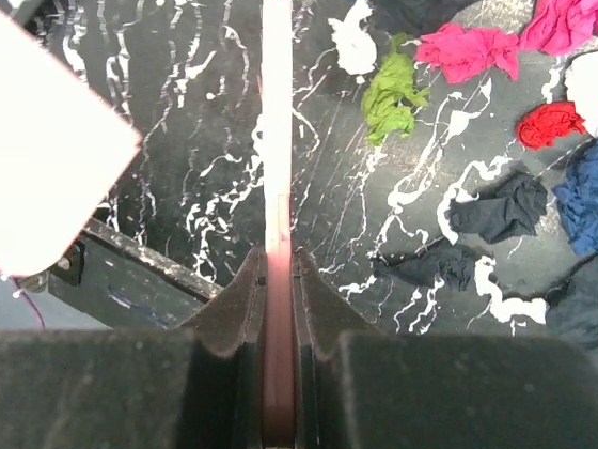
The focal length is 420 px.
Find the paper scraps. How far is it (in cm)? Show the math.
Pixel: (467, 51)
Opposite edges: (416, 53), (517, 53)
Apparent span = 517 - 416 = 101 px
True span ~ 6.4 cm
Distance = focal length * true span / apparent span = 420 * 6.4 / 101 = 26.6 cm
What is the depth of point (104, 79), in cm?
41.4
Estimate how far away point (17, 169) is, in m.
0.250
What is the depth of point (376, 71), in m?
0.316
